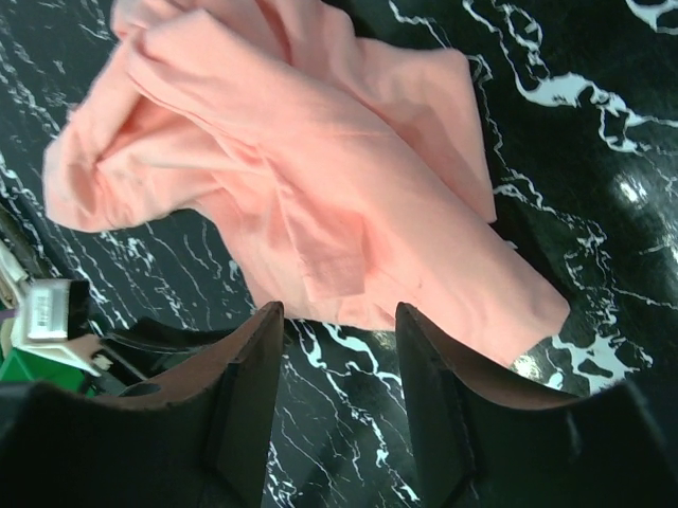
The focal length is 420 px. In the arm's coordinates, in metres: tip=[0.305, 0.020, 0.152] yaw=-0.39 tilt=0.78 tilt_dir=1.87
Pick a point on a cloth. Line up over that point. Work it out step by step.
Cloth: pixel (325, 145)
Going straight down, the gripper lands at: (438, 247)
Offset right in the picture ≈ -0.052 m
Offset up in the picture ≈ 0.055 m
Picture right, in the arm's axes = (cos(yaw), sin(yaw)) = (cos(-0.39), sin(-0.39)) = (0.925, -0.380)
Picture up, in the arm's axes = (-sin(yaw), cos(yaw)) = (0.380, 0.925)
Move = offset right × picture right + offset up × picture up = -0.052 × (0.925, -0.380) + 0.055 × (0.380, 0.925) = (-0.027, 0.071) m
New position = tip + move = (0.305, 0.020) + (-0.027, 0.071) = (0.278, 0.091) m
Length of the move = √((-0.027)² + 0.071²) = 0.076 m
Lined up before moving (within 0.02 m)? 0.076 ≥ 0.02, so no
